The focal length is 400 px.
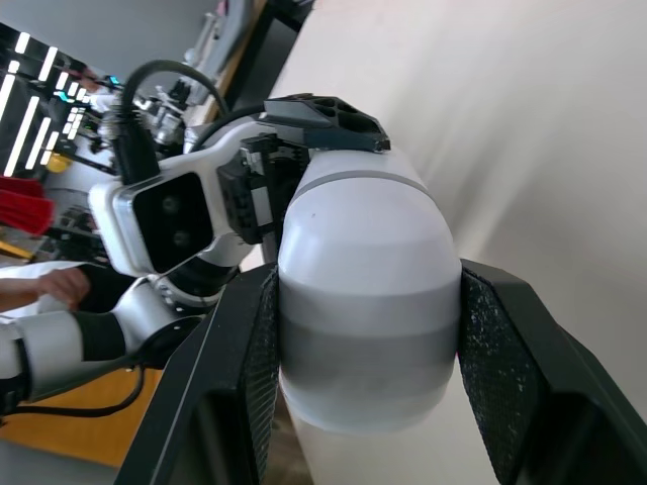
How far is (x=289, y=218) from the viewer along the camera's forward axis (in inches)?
3.64

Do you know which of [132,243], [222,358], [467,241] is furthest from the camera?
[467,241]

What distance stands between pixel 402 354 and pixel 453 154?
0.223 m

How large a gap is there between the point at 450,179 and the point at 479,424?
20.9cm

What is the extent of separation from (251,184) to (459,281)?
0.361 feet

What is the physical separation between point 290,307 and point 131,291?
0.304 m

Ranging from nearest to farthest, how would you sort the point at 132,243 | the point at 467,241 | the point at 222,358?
the point at 222,358 → the point at 132,243 → the point at 467,241

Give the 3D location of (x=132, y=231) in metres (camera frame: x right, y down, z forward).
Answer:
(-0.080, -0.004, 0.162)

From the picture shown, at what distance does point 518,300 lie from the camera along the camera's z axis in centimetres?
7.0

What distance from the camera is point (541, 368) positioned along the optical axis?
59mm

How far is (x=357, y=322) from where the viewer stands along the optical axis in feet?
0.249

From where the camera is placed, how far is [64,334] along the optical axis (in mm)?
317

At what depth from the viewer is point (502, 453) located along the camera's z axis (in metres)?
0.068

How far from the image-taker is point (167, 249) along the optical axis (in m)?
0.171

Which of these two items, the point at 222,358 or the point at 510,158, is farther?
the point at 510,158

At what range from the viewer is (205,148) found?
19.0 cm

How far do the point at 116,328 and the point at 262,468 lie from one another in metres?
0.318

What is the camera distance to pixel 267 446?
0.072 m

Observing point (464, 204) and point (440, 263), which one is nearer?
point (440, 263)

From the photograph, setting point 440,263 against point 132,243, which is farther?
point 132,243

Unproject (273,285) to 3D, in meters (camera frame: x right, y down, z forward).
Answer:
(-0.011, 0.009, 0.084)

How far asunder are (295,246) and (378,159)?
4.7cm

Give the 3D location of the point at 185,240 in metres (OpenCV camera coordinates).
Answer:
(-0.063, -0.001, 0.178)
